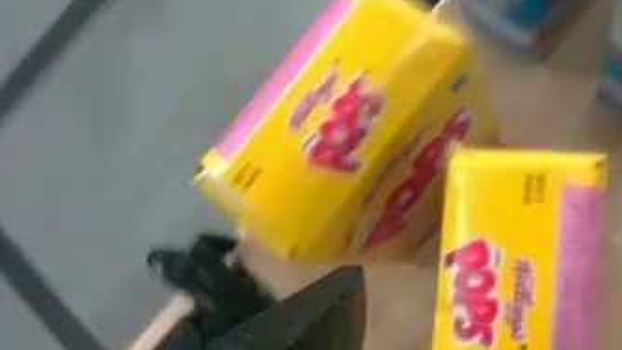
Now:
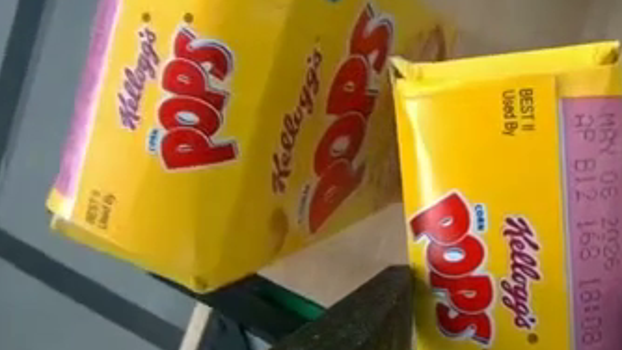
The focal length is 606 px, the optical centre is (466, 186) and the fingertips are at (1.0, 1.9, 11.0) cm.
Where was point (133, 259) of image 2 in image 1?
[244, 219]
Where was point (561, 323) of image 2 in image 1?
[545, 339]
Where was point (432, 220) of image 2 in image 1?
[463, 255]
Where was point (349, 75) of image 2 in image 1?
[434, 146]
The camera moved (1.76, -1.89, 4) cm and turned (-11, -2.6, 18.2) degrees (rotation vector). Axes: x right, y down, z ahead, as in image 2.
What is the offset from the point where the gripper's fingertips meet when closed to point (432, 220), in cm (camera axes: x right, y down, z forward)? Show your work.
Match in image 1: (463, 255)
Lens distortion: small
With the camera's turn undone = (463, 255) rotated by (11, 2.6, -18.2) degrees = (493, 133)
Parallax in y = 133 - 220 = -87 px
Pixels from centre = 133 - 186 = -53 px
Depth = (focal length * move down - pixels from centre * move ahead) / parallax = (606 * (-1.89) - (-53) * 4) / (-87) = (-1145.34 - (-212)) / (-87) = -933.34 / (-87) = 10.7 cm
Right of the camera = (x - centre x) * depth / focal length = (432 - 466) * 10.7 / 606 = -0.6 cm
Down from the camera = (y - centre y) * depth / focal length = (220 - 186) * 10.7 / 606 = 0.6 cm
Offset = (right, down, depth) - fingertips = (-0.6, 0.6, 10.7) - (1.0, 1.9, 11.0) = (-1.6, -1.3, -0.3) cm
Between the fingers? maybe
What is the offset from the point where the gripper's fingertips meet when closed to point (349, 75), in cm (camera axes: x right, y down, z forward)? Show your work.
Match in image 1: (434, 146)
Lens distortion: small
With the camera's turn undone = (434, 146) rotated by (11, 2.6, -18.2) degrees = (431, 36)
Parallax in x = 431 - 349 = 82 px
Pixels from centre = 431 - 466 = -35 px
Depth = (focal length * move right - pixels from centre * move ahead) / parallax = (606 * 1.76 - (-35) * 4) / 82 = (1066.56 - (-140)) / 82 = 1206.56 / 82 = 14.7 cm
Right of the camera = (x - centre x) * depth / focal length = (349 - 466) * 14.7 / 606 = -2.8 cm
Down from the camera = (y - centre y) * depth / focal length = (75 - 186) * 14.7 / 606 = -2.7 cm
Offset = (right, down, depth) - fingertips = (-2.8, -2.7, 14.7) - (1.0, 1.9, 11.0) = (-3.8, -4.6, 3.7) cm
Between the fingers? no
